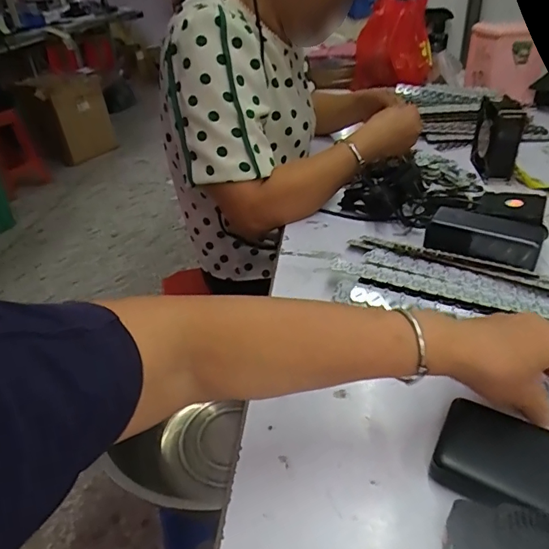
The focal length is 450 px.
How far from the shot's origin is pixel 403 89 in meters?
1.101

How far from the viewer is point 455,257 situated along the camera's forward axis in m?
0.555

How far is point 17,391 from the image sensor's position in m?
0.188

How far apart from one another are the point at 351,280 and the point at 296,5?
1.771 feet

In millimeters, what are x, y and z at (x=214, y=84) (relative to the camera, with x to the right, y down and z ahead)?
(-86, -275, 657)

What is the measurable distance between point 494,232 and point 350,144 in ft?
0.877

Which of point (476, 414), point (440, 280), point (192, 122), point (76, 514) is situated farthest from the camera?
point (76, 514)

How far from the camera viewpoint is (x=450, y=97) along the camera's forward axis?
1.087m

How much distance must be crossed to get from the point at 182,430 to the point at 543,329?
2.009ft

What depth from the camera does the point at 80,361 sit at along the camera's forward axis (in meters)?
0.215

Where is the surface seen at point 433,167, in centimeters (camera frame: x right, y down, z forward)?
(28.1, -19.0, 80.3)

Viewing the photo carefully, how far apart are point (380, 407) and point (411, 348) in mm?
100

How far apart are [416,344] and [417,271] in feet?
0.773

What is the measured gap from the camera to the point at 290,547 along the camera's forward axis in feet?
1.045

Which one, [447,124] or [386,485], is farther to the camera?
[447,124]

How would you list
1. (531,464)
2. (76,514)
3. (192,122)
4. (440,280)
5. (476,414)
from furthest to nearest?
(76,514), (192,122), (440,280), (476,414), (531,464)

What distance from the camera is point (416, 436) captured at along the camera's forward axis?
14.67 inches

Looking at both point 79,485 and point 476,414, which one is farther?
point 79,485

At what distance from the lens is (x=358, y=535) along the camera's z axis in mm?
323

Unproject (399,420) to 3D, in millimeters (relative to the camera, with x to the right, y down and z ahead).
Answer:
(107, 124, 387)

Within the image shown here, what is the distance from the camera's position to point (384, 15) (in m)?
1.225

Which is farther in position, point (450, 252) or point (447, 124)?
point (447, 124)

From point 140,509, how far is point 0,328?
106.5cm
